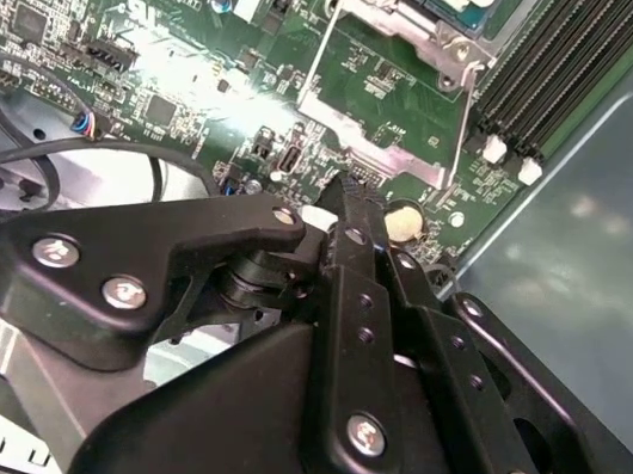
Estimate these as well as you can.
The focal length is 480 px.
Suppose a sheet of paper hides the photo's left half. Would most of the green motherboard at (204,81) be hidden?
Yes

Which way should the camera turn, right or left, for the green motherboard at (204,81) to leave the frame before whatever is at the centre of the current view does?
Right

